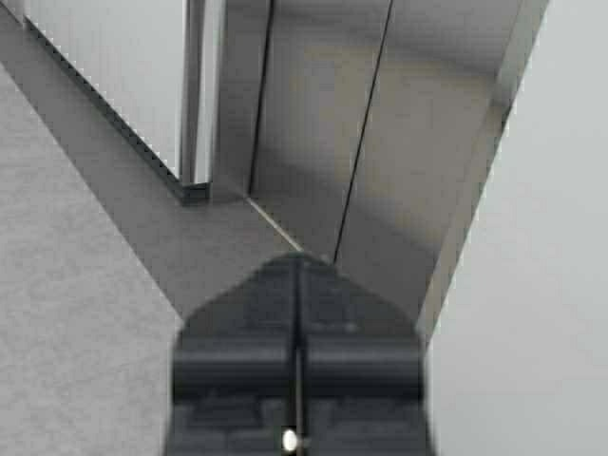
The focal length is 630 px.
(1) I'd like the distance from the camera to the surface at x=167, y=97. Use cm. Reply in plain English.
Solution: The estimated depth of the surface at x=167, y=97 from the camera is 215.3 cm.
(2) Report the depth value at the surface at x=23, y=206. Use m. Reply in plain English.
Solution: Relative to the camera, the surface at x=23, y=206 sits at a depth of 2.112 m.
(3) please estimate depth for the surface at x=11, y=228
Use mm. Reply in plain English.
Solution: The surface at x=11, y=228 lies at roughly 2009 mm from the camera.
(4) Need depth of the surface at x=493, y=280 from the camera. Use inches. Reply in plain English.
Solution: From where the picture was taken, the surface at x=493, y=280 is about 44.7 in away.
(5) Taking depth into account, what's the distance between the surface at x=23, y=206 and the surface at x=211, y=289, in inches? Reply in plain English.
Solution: The direct distance between the surface at x=23, y=206 and the surface at x=211, y=289 works out to 29.7 in.
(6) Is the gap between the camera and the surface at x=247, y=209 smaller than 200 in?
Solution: Yes
